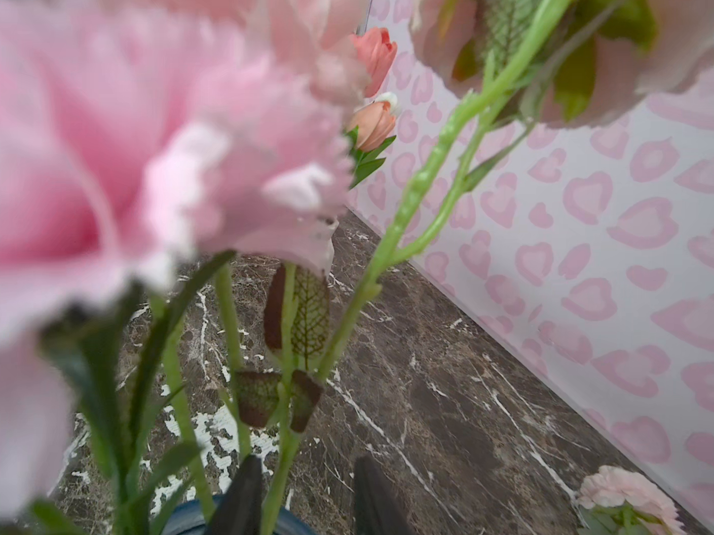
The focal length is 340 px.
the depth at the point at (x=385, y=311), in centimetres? approximately 59.4 cm
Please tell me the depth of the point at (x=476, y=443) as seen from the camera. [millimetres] approximately 447 mm
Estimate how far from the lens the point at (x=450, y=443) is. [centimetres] approximately 43.6 cm
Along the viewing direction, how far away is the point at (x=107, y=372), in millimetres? approximately 54 mm
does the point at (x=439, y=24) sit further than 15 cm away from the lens no
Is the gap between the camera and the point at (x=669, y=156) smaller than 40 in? yes
